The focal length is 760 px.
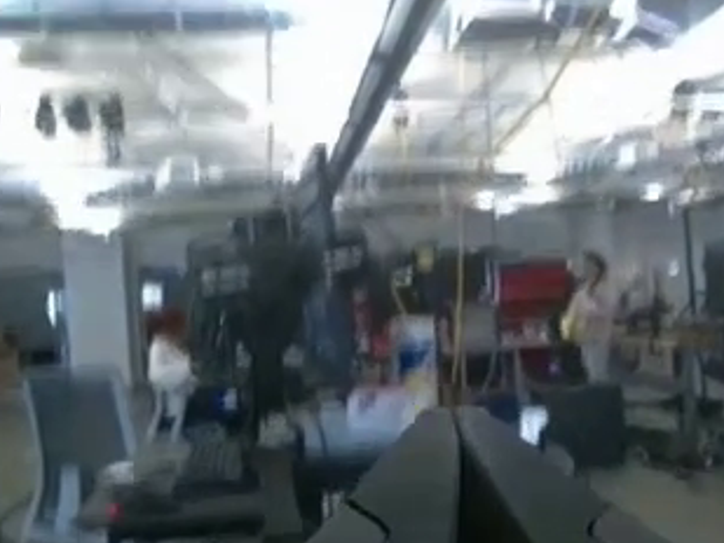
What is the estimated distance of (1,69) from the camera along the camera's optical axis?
13.803ft

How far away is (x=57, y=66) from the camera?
167.47 inches

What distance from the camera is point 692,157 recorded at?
4825 millimetres

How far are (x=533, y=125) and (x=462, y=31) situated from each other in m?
0.826

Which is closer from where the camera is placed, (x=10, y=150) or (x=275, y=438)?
(x=275, y=438)

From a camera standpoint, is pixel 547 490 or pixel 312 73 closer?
pixel 547 490

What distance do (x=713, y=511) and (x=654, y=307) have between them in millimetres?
1375

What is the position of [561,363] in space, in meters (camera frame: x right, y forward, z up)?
(1.254, 4.737, -0.584)

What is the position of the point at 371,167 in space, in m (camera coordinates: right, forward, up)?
(0.061, 4.711, 0.634)

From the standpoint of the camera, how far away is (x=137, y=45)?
4.101 m

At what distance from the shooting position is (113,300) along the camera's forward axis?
423.7 cm

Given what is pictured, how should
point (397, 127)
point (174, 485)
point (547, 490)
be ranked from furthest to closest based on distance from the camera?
point (397, 127) → point (174, 485) → point (547, 490)

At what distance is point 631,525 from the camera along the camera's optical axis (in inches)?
2.74

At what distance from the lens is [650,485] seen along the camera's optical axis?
168.76 inches

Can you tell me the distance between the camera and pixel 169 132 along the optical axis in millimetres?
4351

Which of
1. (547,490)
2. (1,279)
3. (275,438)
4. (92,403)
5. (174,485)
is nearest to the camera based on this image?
(547,490)

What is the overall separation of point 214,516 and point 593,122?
13.560ft

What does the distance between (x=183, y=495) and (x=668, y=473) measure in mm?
3878

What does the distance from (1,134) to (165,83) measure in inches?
36.40

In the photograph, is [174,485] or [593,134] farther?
[593,134]

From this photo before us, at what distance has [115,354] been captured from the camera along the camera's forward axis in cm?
420.5

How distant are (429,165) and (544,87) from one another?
2.861ft

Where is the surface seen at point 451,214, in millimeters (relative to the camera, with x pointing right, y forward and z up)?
(554, 4733, 351)
